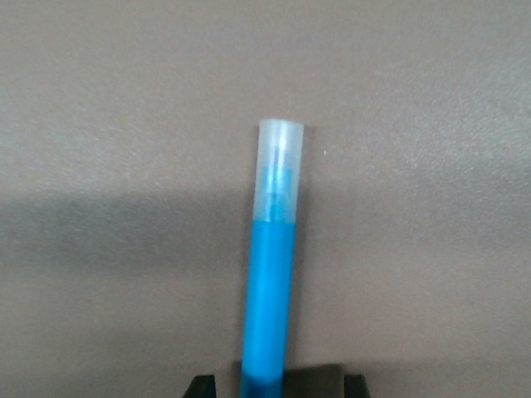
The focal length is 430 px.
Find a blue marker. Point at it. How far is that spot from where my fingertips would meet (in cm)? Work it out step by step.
Where the fingertips would meet: at (279, 396), depth ≈ 16.4 cm
Blue marker: at (281, 137), depth ≈ 14.2 cm
Forward = object depth - fingertip depth = 14.2 - 16.4 = -2.2 cm
Right of the fingertips ≈ 0.2 cm
Down from the fingertips ≈ -9.3 cm
Straight-line distance = √(forward² + right² + down²) = √((-2.2)² + 0.2² + (-9.3)²) = 9.6 cm
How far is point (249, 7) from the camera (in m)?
0.148
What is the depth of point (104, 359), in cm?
16.6
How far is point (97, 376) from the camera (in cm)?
16.7
